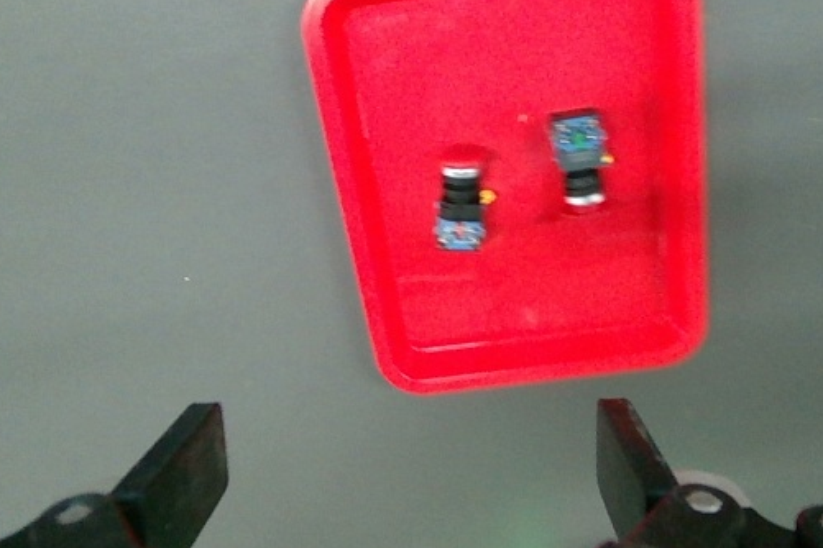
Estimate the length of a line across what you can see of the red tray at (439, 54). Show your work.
Real size: about 26.3 cm
Opposite edges: (341, 191), (702, 138)
Size in the image = sqrt((702 - 341)^2 + (191 - 138)^2) = 365 px
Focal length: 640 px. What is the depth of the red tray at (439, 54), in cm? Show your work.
Distance = focal length * real size / size in the image = 640 * 26.3 / 365 = 46.1 cm
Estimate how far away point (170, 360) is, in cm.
55.0
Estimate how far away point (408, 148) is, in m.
0.481
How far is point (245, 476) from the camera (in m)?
0.592
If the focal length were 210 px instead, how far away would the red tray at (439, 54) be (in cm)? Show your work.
Distance = focal length * real size / size in the image = 210 * 26.3 / 365 = 15.1 cm
